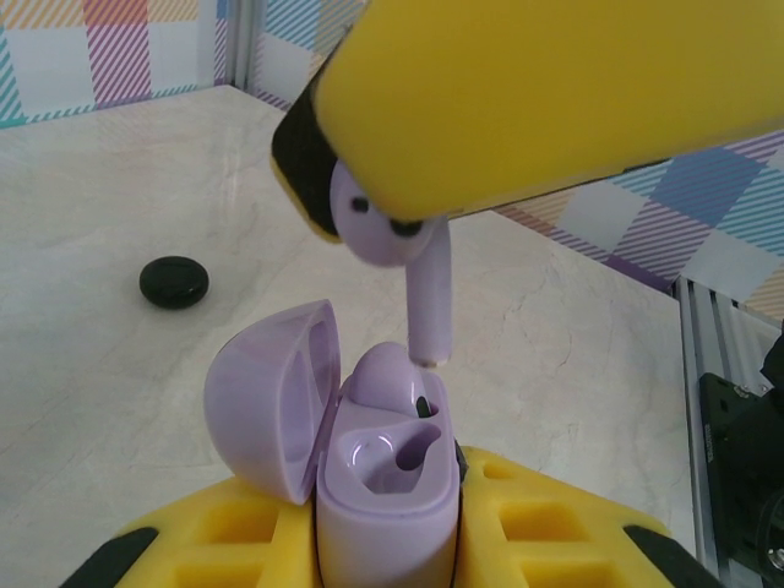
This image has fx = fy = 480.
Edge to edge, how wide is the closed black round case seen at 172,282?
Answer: 4.8 cm.
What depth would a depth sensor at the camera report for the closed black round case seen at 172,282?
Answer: 35.6 cm.
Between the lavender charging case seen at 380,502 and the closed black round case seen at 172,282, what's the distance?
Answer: 33.7 cm.
